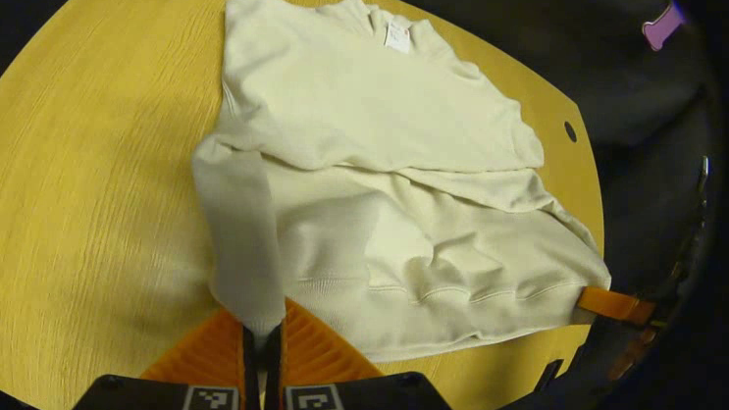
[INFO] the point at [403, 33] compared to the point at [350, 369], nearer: point at [350, 369]
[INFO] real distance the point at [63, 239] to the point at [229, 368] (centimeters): 17.2
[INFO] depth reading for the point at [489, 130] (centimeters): 34.8
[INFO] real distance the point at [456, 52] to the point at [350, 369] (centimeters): 45.1
